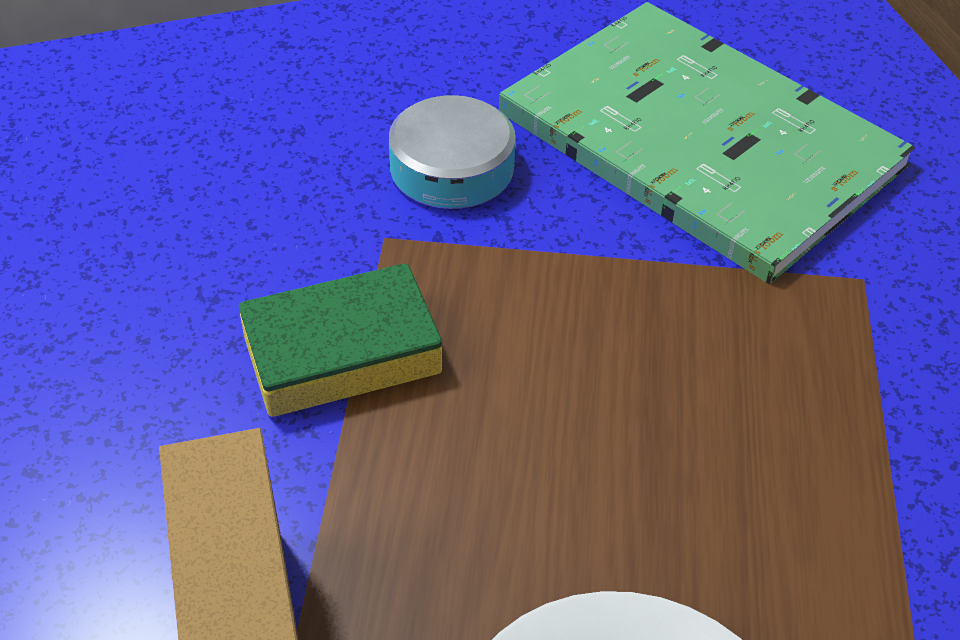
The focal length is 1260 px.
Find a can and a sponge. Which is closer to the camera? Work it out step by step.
Can: pixel (452, 152), depth ≈ 82.8 cm
Sponge: pixel (340, 339), depth ≈ 72.3 cm
Comparison: 72.3 < 82.8
Answer: sponge
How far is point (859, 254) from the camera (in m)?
0.821
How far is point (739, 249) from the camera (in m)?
0.803
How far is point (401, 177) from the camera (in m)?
0.837
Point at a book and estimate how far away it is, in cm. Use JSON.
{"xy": [708, 138], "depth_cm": 86.9}
